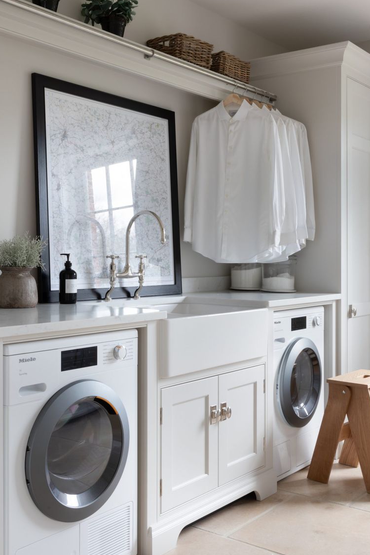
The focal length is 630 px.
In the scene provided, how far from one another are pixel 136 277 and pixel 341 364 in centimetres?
140

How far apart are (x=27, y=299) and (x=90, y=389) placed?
19.0 inches

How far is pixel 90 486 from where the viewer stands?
7.22 ft

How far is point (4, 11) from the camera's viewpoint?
7.67 ft

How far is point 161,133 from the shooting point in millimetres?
3337

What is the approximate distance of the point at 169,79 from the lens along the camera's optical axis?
3.15m

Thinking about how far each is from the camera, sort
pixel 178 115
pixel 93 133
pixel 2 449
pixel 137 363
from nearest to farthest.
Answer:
pixel 2 449
pixel 137 363
pixel 93 133
pixel 178 115

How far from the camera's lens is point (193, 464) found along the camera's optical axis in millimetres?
2655

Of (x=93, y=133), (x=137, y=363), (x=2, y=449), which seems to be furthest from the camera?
(x=93, y=133)

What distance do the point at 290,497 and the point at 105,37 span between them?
90.0 inches

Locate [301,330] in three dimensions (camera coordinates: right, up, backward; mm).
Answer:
(623, -285, -3397)

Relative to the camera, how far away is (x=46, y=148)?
2.71m

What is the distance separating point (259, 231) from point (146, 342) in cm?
125

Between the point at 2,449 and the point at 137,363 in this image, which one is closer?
the point at 2,449

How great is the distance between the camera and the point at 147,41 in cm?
323

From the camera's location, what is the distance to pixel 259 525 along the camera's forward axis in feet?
9.02

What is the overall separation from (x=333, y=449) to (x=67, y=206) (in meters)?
1.77

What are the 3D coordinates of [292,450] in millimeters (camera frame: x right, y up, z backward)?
(562, -907, -3353)

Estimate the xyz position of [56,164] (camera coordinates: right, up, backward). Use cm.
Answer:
(-56, 49, -276)

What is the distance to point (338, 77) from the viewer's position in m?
3.67

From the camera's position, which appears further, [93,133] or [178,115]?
[178,115]

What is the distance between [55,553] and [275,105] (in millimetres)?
2862

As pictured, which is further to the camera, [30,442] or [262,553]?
[262,553]
